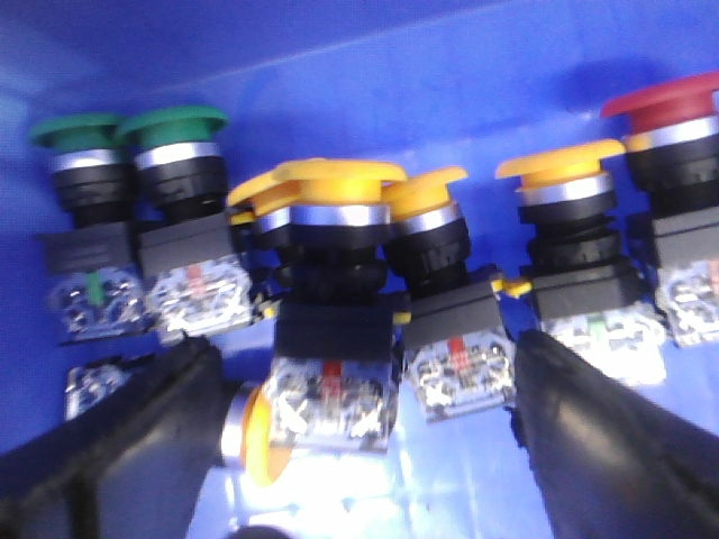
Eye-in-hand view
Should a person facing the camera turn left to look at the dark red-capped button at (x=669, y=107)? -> Yes.
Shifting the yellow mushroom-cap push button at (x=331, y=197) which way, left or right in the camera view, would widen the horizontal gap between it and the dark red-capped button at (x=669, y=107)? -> Left.
